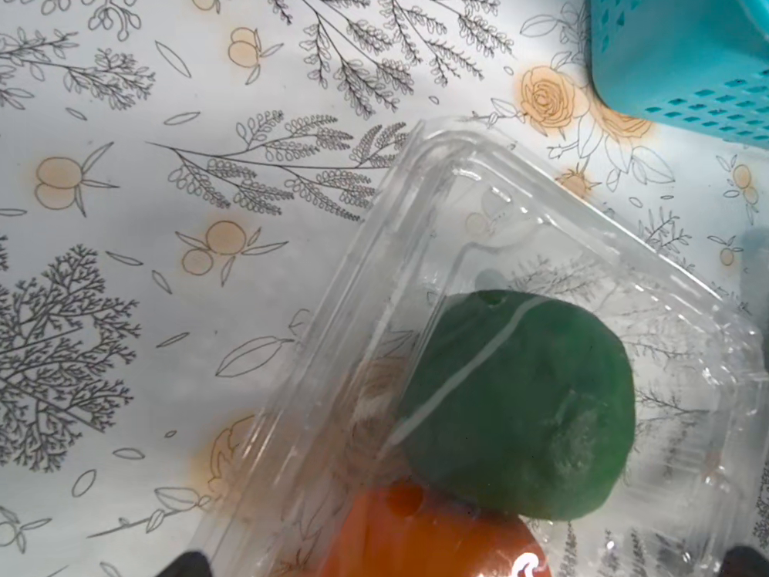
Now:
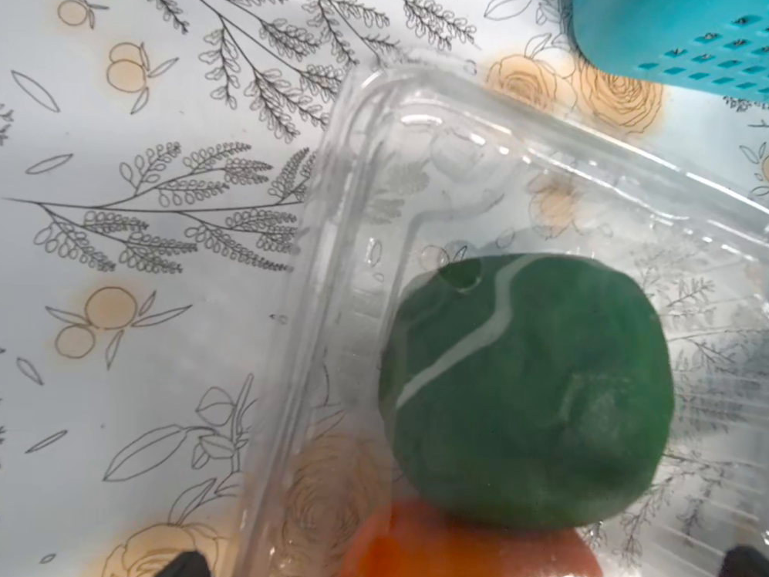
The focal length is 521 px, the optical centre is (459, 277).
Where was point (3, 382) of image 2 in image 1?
[141, 289]
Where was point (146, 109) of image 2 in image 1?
[258, 82]
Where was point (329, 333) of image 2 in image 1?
[393, 275]
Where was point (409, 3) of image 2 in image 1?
[462, 17]
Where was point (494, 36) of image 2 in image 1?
[527, 50]
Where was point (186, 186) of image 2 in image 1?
[286, 146]
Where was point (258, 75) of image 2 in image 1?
[344, 63]
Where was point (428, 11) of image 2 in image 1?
[477, 25]
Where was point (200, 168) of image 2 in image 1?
[297, 133]
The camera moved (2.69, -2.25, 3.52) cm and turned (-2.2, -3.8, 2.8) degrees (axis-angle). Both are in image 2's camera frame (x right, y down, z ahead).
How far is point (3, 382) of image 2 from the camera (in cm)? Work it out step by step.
Same point in image 1: (141, 289)
Lens distortion: small
Corrected for the turn = (141, 289) rotated by (2.2, 3.8, -2.8) degrees = (187, 283)
Shift in x = 187 − 3 = 184 px
Pixels from centre = 187 − 459 = -272 px
Depth = (focal length × move right − pixels from centre × move ahead) / shift = (521 × 2.69 − (-272) × 3.52) / 184 = (1401.49 − (-957.44)) / 184 = 2358.93 / 184 = 12.8 cm
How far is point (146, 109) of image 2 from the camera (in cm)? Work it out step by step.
Same point in image 1: (258, 82)
Lens distortion: small, but non-square pixels can throw off triangulation
Estimated depth ≈ 14.5 cm
